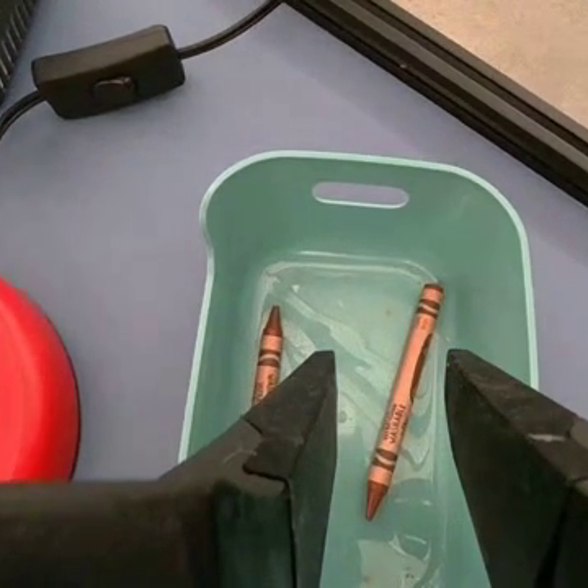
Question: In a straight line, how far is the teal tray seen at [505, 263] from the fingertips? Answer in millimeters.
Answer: About 84 millimeters straight-line.

